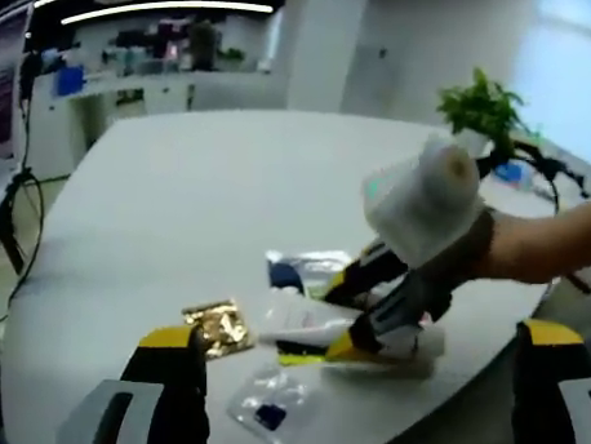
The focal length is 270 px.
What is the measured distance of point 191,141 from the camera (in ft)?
2.33

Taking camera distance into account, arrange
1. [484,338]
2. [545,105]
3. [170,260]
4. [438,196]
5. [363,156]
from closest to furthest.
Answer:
[438,196], [484,338], [170,260], [363,156], [545,105]

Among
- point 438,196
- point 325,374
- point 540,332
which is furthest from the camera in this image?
point 325,374

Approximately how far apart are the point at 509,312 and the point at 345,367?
253mm

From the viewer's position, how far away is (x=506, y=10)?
1308 millimetres

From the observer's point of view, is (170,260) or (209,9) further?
(209,9)

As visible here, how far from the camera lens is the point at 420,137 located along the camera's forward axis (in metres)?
1.10

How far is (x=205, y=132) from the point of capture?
79.4 cm

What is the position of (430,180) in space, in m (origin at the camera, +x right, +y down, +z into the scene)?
(0.067, -0.021, 0.125)

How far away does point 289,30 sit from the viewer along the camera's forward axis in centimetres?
239.6

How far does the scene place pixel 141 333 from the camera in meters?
0.24

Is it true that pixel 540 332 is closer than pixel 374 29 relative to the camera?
Yes

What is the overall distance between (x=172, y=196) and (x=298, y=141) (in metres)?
0.45

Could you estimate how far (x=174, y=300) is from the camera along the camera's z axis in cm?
28.3

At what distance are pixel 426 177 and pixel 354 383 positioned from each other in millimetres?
199

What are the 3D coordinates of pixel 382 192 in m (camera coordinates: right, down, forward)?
(0.051, -0.017, 0.156)

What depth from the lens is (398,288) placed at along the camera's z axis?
0.622 ft

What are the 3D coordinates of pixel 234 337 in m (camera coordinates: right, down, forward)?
(-0.065, 0.114, 0.254)

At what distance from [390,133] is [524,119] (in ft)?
5.21

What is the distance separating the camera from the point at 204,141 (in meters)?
0.71

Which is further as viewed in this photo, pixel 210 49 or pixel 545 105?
pixel 210 49

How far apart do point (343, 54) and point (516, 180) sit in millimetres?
2520

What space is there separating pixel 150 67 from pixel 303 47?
196.1 centimetres
